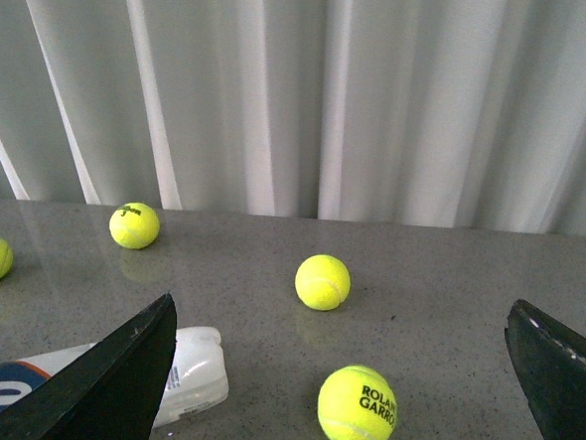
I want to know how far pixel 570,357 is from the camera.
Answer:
0.076 metres
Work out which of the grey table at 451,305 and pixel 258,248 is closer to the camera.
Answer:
The grey table at 451,305
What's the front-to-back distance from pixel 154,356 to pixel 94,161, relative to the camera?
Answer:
0.594 metres
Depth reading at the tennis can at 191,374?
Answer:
0.351 metres
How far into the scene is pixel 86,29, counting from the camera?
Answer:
0.577 metres
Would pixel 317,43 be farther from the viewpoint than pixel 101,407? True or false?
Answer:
True
